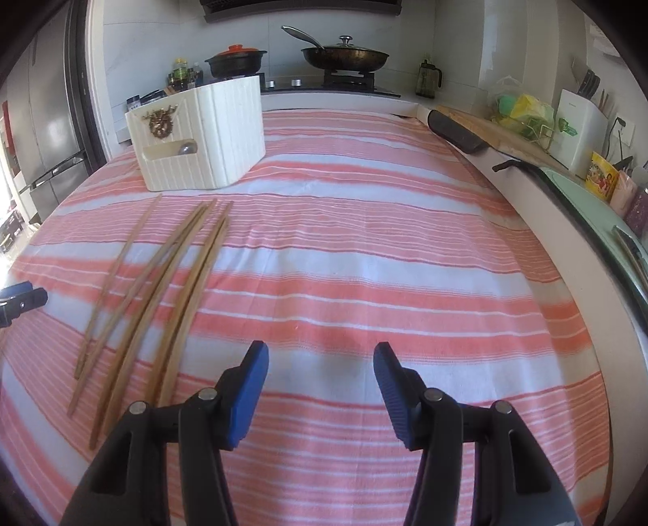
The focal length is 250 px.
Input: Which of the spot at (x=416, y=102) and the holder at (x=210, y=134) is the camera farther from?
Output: the spot at (x=416, y=102)
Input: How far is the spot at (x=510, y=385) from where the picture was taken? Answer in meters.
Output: 0.110 m
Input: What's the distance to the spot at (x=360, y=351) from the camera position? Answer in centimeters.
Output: 13.3 cm
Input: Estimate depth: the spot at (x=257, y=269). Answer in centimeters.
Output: 17.5 cm
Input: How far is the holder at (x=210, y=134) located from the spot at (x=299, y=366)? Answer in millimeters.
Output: 238 mm
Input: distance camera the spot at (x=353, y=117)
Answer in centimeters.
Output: 51.4 cm
